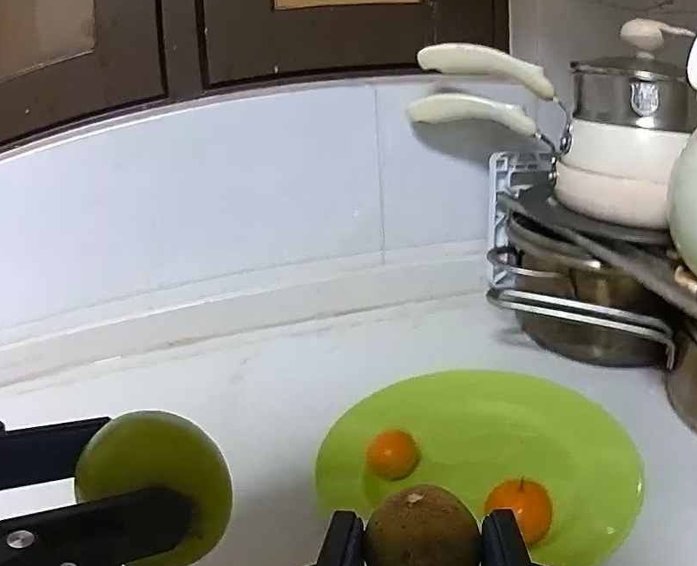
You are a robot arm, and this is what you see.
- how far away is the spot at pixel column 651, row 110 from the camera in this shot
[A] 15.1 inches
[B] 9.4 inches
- A
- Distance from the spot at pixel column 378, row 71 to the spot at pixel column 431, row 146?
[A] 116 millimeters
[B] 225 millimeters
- A
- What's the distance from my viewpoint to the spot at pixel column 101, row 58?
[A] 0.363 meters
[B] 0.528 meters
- B
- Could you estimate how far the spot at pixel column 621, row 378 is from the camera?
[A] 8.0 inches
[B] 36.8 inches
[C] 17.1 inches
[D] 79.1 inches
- C
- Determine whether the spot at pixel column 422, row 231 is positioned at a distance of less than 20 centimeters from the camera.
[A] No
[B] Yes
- A
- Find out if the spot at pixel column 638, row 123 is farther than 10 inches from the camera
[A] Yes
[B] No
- A
